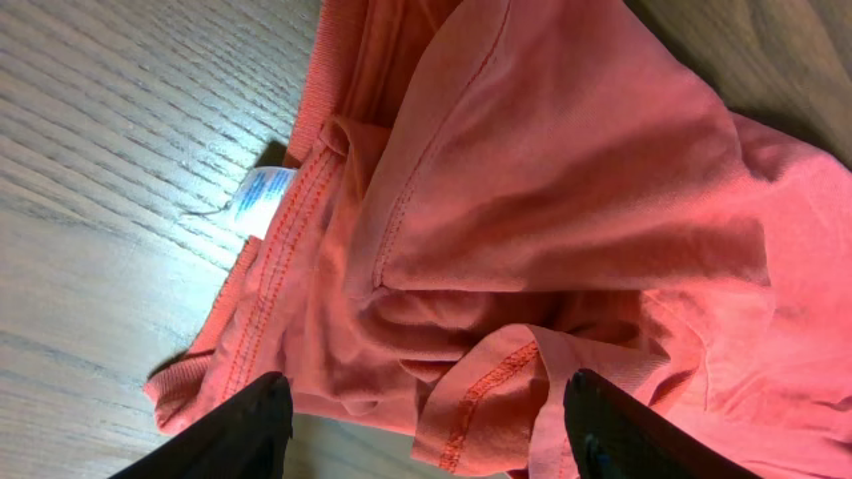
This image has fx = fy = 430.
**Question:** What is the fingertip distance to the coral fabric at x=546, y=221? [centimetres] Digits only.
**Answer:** 7.5

